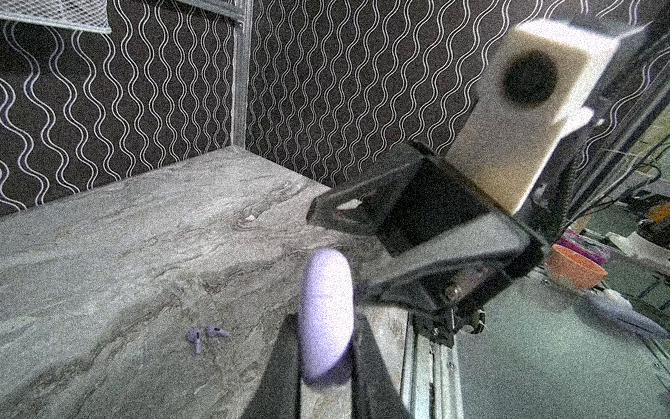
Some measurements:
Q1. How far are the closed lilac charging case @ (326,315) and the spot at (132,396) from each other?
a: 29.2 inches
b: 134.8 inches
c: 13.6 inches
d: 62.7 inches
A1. c

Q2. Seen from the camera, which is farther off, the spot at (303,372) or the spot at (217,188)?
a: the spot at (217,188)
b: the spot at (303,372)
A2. a

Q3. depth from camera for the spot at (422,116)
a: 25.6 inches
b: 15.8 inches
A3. a

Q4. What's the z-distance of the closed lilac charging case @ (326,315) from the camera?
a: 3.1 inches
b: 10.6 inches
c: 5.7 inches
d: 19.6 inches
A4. a

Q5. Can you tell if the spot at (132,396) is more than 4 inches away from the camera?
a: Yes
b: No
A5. a

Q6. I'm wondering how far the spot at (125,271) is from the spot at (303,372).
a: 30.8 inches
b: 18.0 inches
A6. b

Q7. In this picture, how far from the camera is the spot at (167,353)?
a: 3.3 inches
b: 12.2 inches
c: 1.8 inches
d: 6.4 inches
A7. b

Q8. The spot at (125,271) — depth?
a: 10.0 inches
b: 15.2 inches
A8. b

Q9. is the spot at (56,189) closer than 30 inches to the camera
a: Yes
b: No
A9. a

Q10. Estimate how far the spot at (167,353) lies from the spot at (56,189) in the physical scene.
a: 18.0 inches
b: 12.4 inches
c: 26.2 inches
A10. a

